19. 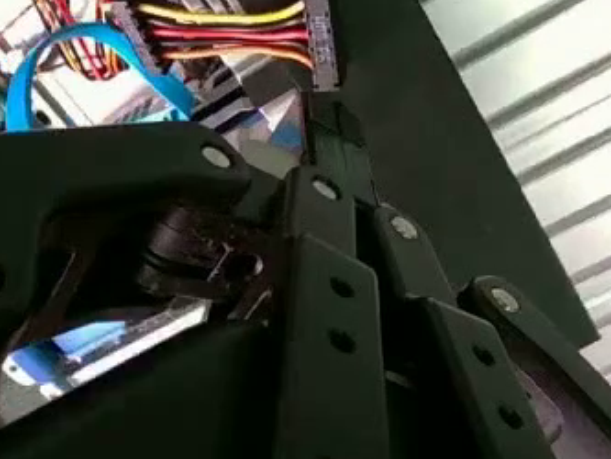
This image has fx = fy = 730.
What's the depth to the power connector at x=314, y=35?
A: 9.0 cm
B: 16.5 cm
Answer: B
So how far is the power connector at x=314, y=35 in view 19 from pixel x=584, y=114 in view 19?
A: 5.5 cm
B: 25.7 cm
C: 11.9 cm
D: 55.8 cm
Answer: B
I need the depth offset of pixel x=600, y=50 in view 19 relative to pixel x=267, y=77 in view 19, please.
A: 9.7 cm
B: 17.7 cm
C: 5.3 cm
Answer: B
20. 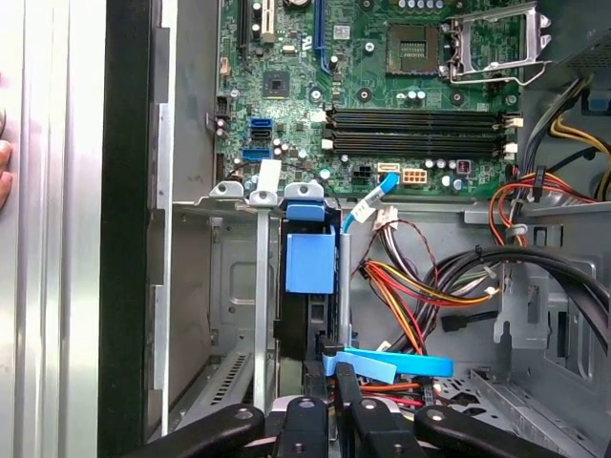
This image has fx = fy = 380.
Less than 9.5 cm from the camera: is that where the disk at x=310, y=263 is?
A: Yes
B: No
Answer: B
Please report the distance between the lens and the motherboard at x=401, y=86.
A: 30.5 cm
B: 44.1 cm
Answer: A
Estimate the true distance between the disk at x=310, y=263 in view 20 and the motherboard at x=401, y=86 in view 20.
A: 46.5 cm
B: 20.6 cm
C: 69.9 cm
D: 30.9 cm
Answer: B
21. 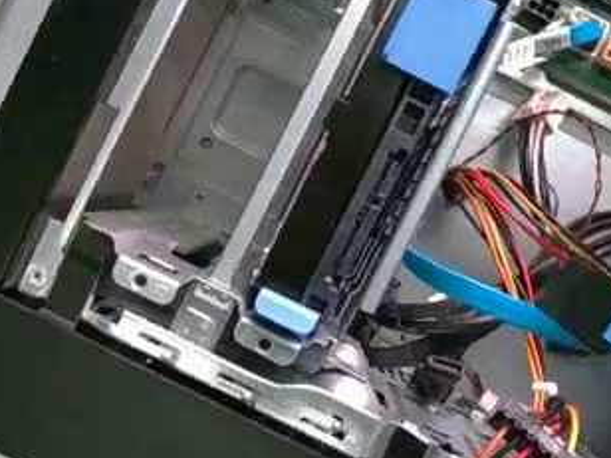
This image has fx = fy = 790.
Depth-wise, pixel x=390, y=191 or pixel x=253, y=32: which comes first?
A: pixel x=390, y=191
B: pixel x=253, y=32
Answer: A
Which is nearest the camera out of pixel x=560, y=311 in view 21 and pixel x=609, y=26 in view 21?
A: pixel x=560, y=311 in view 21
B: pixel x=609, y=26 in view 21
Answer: A
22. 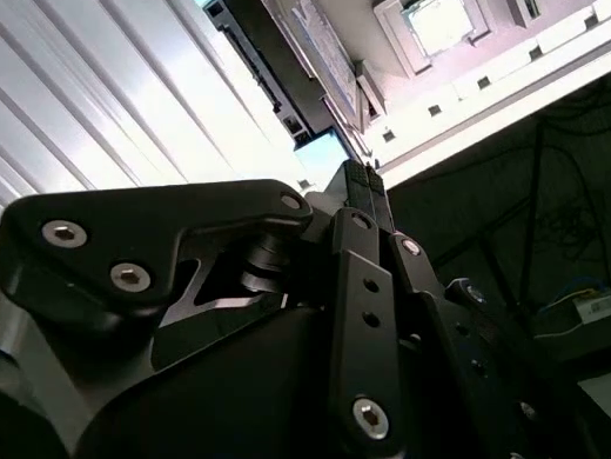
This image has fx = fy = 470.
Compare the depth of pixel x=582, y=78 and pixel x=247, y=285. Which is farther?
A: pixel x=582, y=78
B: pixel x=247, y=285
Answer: A
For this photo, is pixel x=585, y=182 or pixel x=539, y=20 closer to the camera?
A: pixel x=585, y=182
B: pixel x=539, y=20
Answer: B
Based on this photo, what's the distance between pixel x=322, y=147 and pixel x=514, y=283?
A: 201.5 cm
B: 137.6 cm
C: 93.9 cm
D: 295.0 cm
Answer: B
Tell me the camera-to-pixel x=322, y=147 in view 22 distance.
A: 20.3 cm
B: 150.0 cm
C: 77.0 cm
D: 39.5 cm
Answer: A
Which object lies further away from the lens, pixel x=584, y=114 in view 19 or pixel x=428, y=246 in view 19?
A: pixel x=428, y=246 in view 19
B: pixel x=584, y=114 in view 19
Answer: B
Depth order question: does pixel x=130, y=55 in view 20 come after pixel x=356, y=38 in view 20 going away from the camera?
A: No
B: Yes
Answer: A
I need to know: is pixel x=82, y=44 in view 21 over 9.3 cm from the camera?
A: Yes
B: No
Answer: A
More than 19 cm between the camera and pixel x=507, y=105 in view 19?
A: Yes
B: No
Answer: A
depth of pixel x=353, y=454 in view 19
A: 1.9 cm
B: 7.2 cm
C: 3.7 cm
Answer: B
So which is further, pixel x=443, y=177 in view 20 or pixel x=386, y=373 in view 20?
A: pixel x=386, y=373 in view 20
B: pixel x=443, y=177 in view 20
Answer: B
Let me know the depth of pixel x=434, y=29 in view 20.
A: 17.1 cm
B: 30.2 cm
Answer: B
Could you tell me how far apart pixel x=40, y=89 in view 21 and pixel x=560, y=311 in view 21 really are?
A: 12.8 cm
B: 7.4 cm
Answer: A
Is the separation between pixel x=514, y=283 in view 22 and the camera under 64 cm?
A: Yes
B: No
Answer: B
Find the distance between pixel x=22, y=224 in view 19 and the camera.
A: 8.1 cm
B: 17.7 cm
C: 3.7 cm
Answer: A
